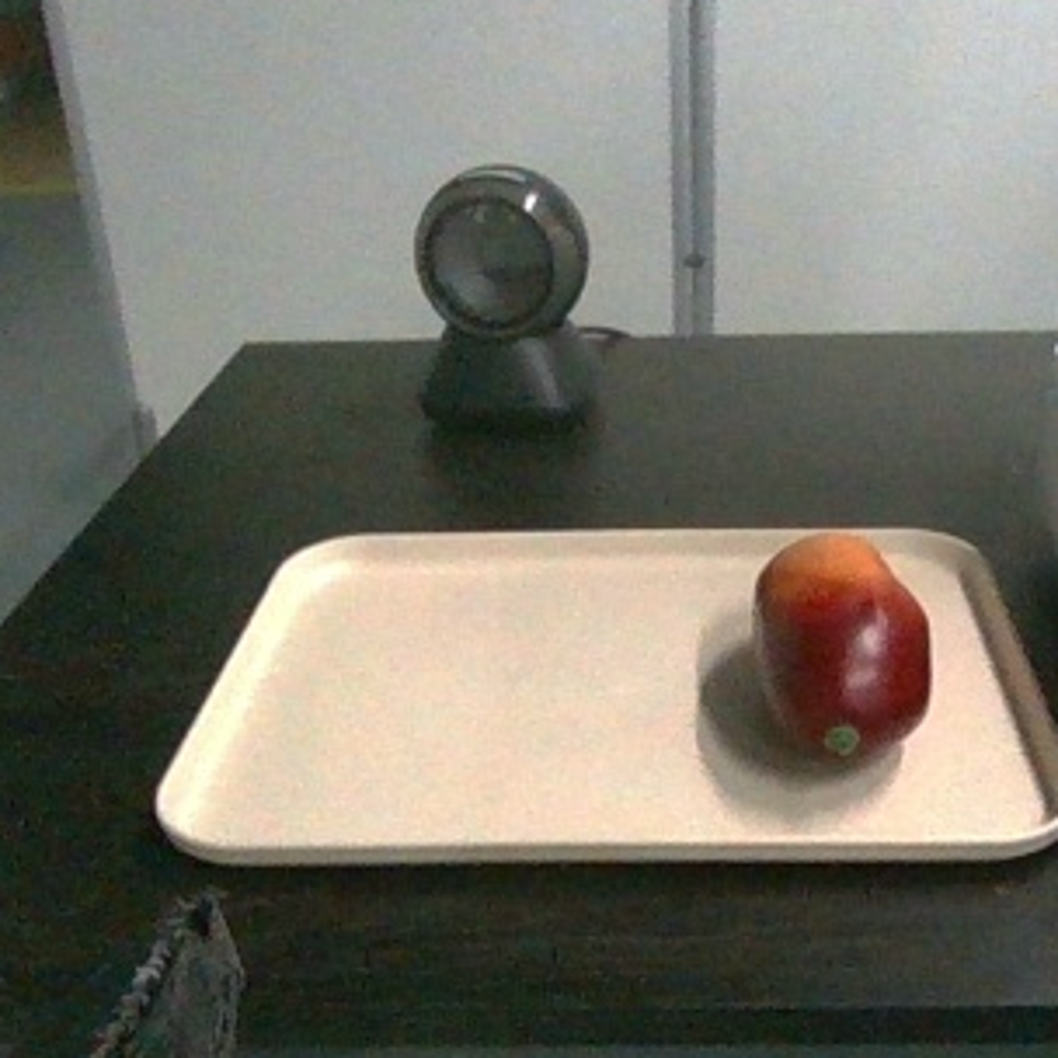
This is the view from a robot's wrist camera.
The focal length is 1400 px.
Assuming identical actual sizes, which would cover fewer pixels: the round black barcode scanner or the dark red mango?
the round black barcode scanner

For a person facing the camera, which one is on their left, the round black barcode scanner or the dark red mango?
the dark red mango

Which direction, right or left as seen in the image, should the round black barcode scanner be nudged to get it farther from the dark red mango?
left

Assuming the dark red mango and the round black barcode scanner were identical in real size, which would cover fewer pixels, the dark red mango or the round black barcode scanner?
the round black barcode scanner

